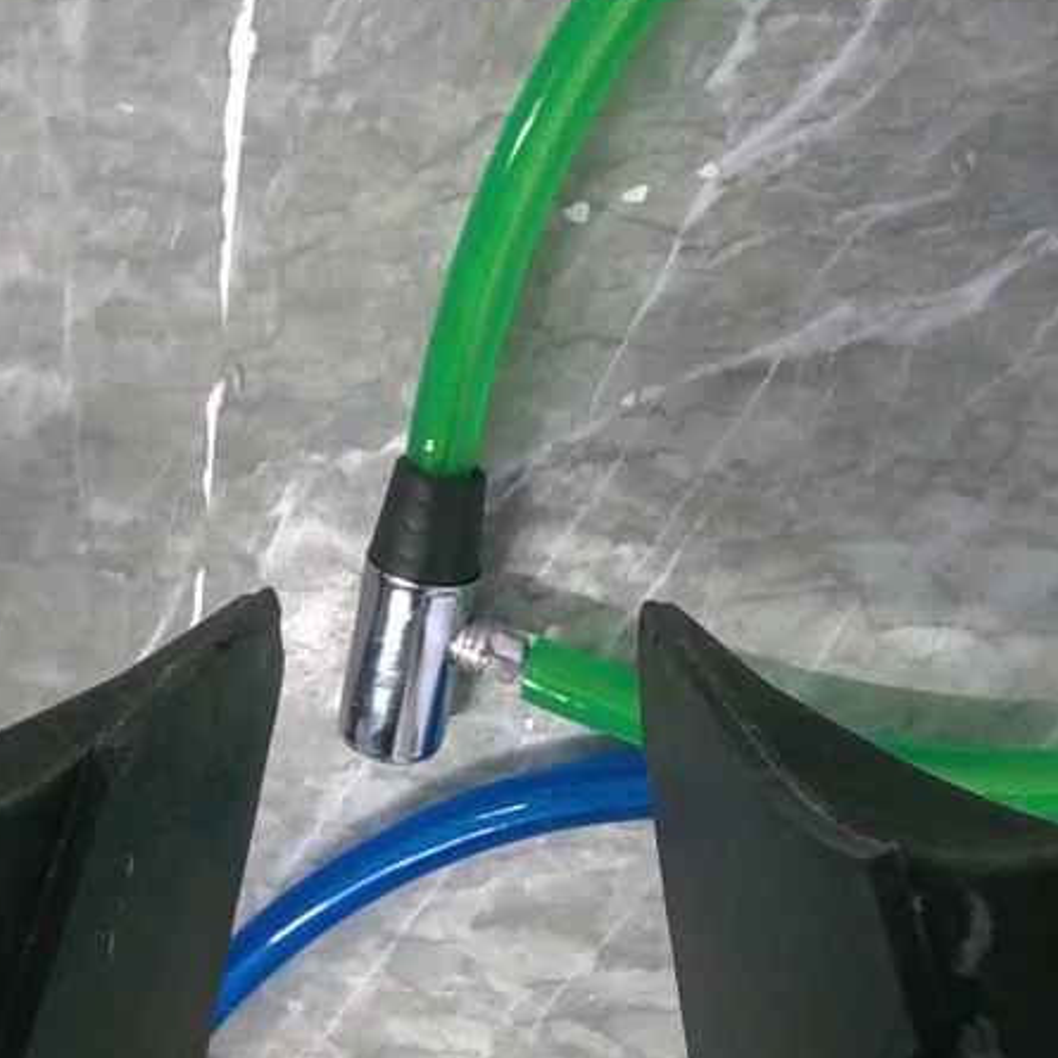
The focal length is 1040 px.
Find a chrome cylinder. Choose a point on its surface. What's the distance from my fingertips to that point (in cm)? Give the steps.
Where the fingertips would meet: at (453, 622), depth ≈ 14.9 cm
Chrome cylinder: at (402, 669), depth ≈ 19.3 cm
Forward = object depth - fingertip depth = 19.3 - 14.9 = 4.4 cm
Right of the fingertips ≈ -1.1 cm
Down from the fingertips ≈ 1.4 cm
Straight-line distance = √(forward² + right² + down²) = √(4.4² + (-1.1)² + 1.4²) = 4.7 cm
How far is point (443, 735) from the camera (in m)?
0.206
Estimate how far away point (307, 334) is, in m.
0.206
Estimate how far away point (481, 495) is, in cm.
18.7
